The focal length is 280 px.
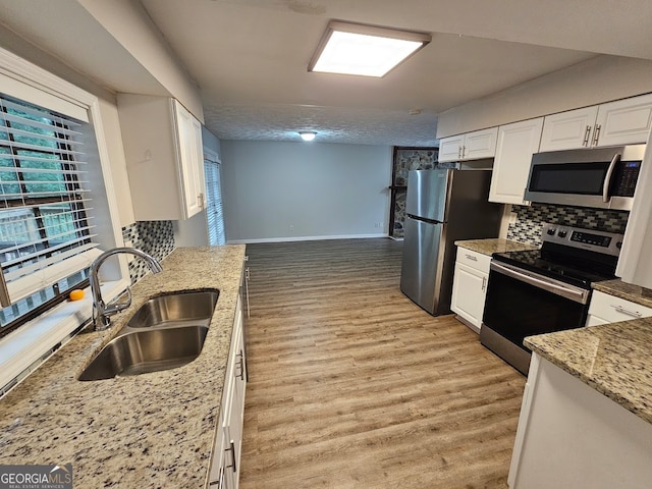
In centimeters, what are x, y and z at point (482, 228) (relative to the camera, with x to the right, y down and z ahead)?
(166, -17, 294)

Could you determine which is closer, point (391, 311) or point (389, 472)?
point (389, 472)

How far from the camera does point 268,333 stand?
9.10 ft

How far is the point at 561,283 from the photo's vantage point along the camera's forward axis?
73.1 inches

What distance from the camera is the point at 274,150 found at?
6133 mm

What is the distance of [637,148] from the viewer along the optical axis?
160 cm

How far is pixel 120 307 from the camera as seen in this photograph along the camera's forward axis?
3.98ft

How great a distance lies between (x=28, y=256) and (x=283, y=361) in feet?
5.94

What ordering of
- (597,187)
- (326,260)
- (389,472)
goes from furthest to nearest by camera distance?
(326,260)
(597,187)
(389,472)

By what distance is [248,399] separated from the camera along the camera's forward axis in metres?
1.94

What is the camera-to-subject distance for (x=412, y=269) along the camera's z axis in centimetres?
344

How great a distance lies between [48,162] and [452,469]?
2441 mm

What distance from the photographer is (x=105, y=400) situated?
2.64 ft

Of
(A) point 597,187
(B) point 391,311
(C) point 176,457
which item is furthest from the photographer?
(B) point 391,311

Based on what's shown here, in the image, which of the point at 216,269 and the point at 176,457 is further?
the point at 216,269

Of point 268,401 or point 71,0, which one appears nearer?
point 71,0

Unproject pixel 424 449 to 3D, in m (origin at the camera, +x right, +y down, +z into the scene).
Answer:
(0.57, 1.18, 1.60)

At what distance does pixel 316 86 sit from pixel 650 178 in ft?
7.11

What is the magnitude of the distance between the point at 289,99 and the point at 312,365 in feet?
8.12

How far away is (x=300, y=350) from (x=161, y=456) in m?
1.93

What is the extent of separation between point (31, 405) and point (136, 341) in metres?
0.49

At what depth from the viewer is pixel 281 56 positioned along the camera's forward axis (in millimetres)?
1776

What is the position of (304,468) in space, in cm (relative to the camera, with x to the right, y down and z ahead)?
(-12, 120, 149)
